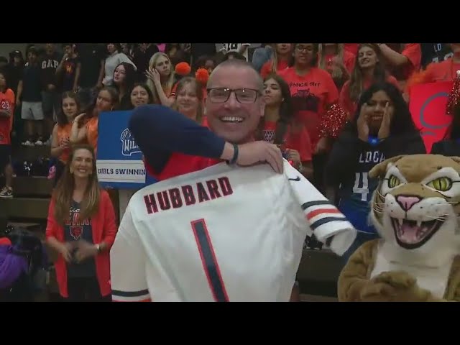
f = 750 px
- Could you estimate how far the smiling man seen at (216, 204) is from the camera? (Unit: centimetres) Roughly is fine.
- The camera is 200 centimetres from the smiling man seen at (216, 204).
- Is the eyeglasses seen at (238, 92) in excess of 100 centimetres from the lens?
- yes
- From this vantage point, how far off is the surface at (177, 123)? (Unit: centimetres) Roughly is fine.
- About 193 centimetres.
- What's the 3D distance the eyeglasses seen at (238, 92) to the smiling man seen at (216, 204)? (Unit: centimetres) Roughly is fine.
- 31 centimetres
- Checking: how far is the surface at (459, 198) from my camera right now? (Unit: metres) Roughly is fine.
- Approximately 1.95 metres.
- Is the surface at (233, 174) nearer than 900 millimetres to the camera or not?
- no
